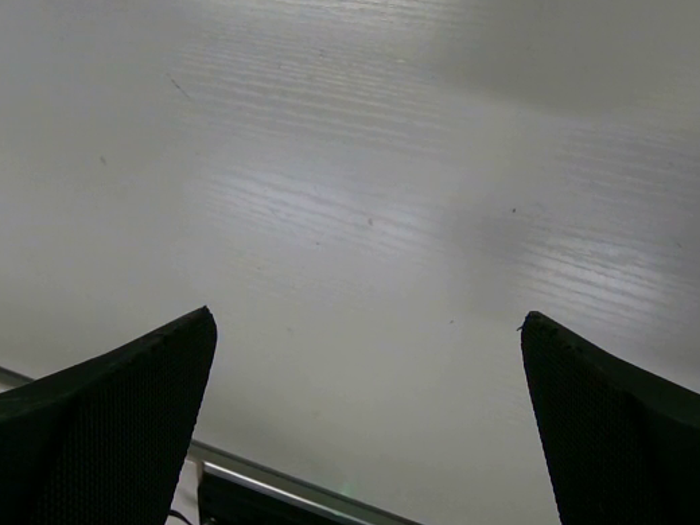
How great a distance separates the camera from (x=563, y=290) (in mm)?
234

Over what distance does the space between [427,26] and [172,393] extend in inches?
6.58

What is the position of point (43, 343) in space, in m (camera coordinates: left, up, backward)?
(0.223, -0.059, -0.400)

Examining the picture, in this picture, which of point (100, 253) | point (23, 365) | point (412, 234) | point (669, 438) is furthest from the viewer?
point (23, 365)

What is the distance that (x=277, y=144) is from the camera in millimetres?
257

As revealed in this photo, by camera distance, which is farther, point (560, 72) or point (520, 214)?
point (520, 214)

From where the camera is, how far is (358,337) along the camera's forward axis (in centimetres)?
29.0

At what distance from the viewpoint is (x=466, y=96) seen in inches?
8.44

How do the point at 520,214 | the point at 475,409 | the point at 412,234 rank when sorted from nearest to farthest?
1. the point at 520,214
2. the point at 412,234
3. the point at 475,409

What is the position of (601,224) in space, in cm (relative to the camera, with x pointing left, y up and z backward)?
(-10.6, 1.6, -21.5)

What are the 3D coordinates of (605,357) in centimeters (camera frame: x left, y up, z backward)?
(-5.2, -1.9, -10.4)

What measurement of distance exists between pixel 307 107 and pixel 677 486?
0.699 ft

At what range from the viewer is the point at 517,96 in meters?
0.207

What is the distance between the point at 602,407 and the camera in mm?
90

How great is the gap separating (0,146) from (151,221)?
0.109m

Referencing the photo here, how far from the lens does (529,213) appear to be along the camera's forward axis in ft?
0.739

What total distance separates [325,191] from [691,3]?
166 millimetres

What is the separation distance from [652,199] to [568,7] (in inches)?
3.23

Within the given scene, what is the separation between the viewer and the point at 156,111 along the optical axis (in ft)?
0.904

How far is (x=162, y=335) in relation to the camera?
124mm

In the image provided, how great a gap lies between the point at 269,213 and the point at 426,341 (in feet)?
0.343

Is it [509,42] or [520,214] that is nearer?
[509,42]
